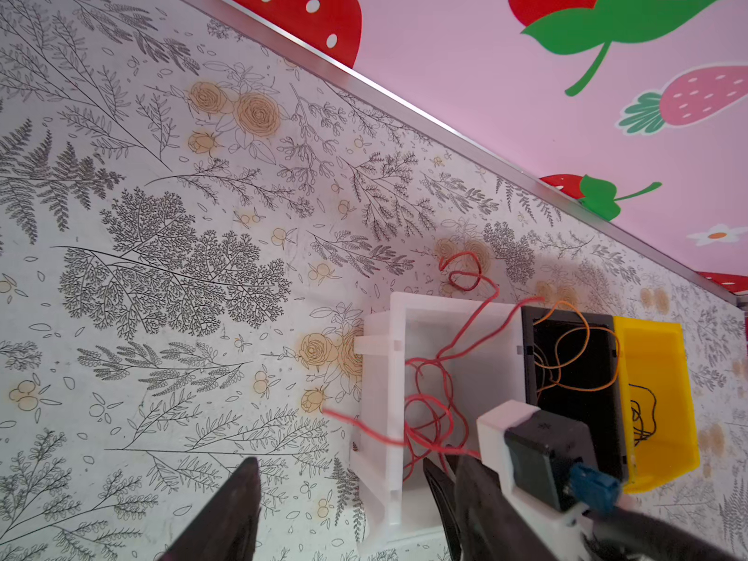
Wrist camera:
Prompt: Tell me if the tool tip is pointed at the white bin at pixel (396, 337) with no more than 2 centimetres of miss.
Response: no

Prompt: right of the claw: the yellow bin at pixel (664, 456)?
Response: yes

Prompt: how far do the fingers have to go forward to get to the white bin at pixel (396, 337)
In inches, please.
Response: approximately 4.7 inches

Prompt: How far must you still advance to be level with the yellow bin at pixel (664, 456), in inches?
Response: approximately 6.8 inches

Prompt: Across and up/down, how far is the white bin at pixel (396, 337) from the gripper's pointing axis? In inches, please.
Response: right: 1.1 inches, down: 1.4 inches

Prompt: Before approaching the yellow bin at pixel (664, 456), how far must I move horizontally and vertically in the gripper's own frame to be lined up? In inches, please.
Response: right: 13.7 inches, down: 8.8 inches

